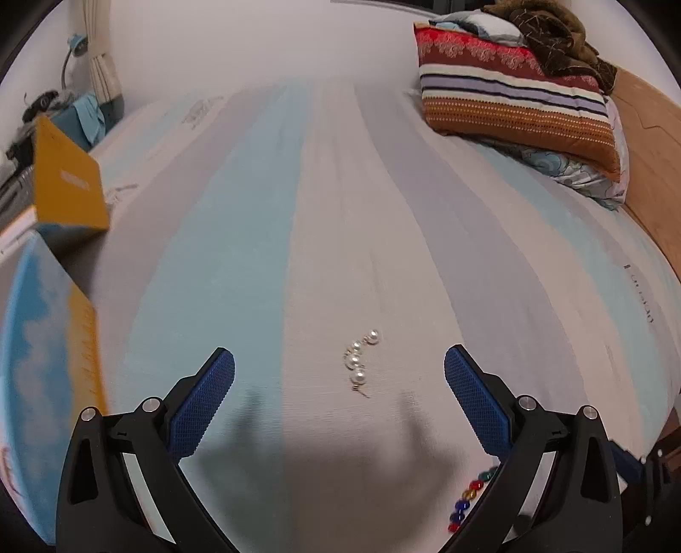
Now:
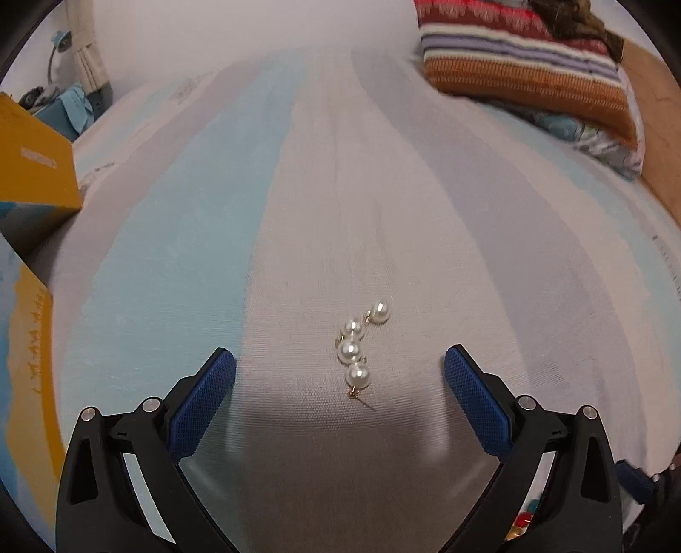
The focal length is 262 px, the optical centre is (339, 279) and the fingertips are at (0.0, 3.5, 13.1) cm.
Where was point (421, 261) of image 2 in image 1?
[403, 300]
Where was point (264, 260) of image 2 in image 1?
[292, 295]
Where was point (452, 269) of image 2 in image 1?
[427, 307]
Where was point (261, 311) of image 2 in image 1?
[293, 332]
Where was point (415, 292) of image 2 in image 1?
[398, 323]
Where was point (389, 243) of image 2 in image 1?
[381, 285]
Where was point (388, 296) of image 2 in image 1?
[379, 325]
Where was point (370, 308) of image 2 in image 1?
[367, 333]
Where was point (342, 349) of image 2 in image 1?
[348, 360]
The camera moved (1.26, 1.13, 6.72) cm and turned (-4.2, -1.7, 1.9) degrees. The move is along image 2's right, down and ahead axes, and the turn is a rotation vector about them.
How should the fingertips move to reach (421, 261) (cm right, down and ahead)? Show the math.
In image 1: (403, 300)
Lens distortion: small
Corrected for the turn = (403, 300) rotated by (4.2, 1.7, -1.9) degrees = (411, 279)
Parallax in y = 279 - 261 = 18 px
Pixels from centre = 279 - 279 = 0 px
Depth = (focal length * move down - pixels from centre * move ahead) / parallax = (262 * 1.13 - 0 * 6.72) / 18 = (296.06 - 0) / 18 = 296.06 / 18 = 16.4 cm
Right of the camera ~ 5.3 cm
Down from the camera ~ -1.1 cm
From the fingertips = (right, down, depth) - fingertips = (5.3, -1.1, 16.4) - (0.0, 3.5, 13.1) = (5.3, -4.6, 3.3) cm
Between the fingers? no
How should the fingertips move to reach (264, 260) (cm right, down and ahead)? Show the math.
In image 1: (292, 295)
Lens distortion: small
Corrected for the turn = (292, 295) rotated by (4.2, 1.7, -1.9) degrees = (300, 277)
Parallax in x = 300 - 264 = 36 px
Pixels from centre = 300 - 339 = -39 px
Depth = (focal length * move right - pixels from centre * move ahead) / parallax = (262 * 1.26 - (-39) * 6.72) / 36 = (330.12 - (-262.08)) / 36 = 592.2 / 36 = 16.5 cm
Right of the camera = (x - centre x) * depth / focal length = (264 - 339) * 16.5 / 262 = -4.7 cm
Down from the camera = (y - centre y) * depth / focal length = (260 - 279) * 16.5 / 262 = -1.2 cm
From the fingertips = (right, down, depth) - fingertips = (-4.7, -1.2, 16.5) - (0.0, 3.5, 13.1) = (-4.7, -4.7, 3.4) cm
Between the fingers? no
